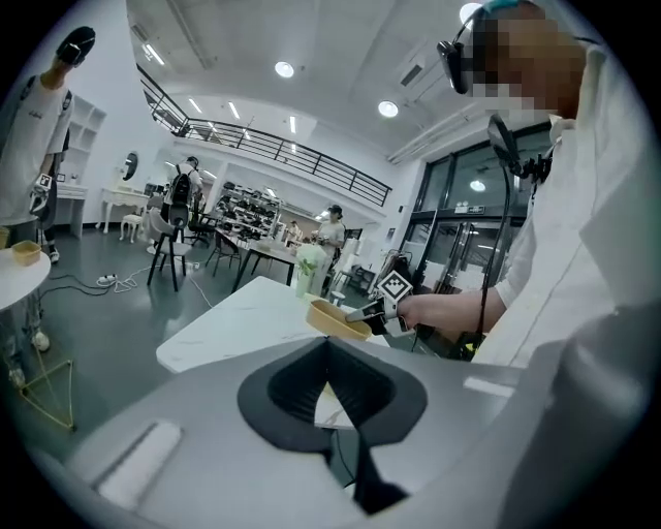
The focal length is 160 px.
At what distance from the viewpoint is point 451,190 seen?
2874mm

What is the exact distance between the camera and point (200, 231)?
9.839ft

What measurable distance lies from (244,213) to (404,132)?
5121 mm

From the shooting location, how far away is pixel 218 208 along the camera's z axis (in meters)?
3.980

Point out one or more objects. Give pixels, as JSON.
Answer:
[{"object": "lifted container", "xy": [333, 318]}]

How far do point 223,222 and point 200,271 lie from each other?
265.1cm

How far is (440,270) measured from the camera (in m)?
2.679

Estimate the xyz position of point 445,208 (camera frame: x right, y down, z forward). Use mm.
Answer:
(2668, -1208, 2939)

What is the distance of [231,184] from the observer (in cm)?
399.2

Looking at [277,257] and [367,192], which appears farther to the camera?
[367,192]

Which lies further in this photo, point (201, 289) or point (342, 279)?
point (342, 279)

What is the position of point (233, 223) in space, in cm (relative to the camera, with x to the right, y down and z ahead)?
(-273.4, -110.6, 410.0)

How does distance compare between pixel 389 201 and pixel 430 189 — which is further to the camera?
pixel 389 201

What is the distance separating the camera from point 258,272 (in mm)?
2732

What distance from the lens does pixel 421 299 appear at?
1.130 ft

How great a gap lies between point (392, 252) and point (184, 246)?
422.0 centimetres

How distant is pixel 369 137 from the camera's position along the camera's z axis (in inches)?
156.30

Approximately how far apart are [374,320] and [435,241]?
3548mm
